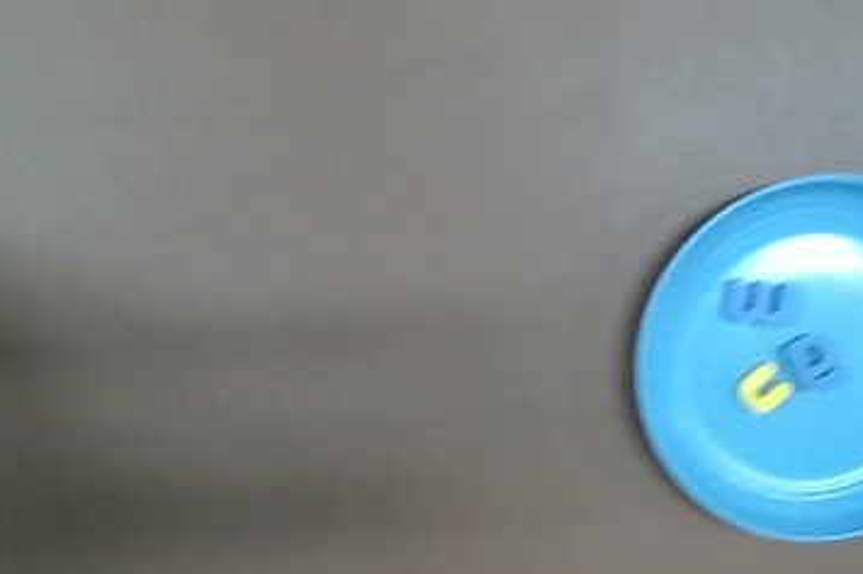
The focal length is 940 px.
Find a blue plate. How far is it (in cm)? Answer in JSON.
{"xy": [827, 336], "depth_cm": 51.3}
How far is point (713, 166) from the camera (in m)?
0.502
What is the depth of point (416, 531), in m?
0.550
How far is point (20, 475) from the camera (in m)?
0.546
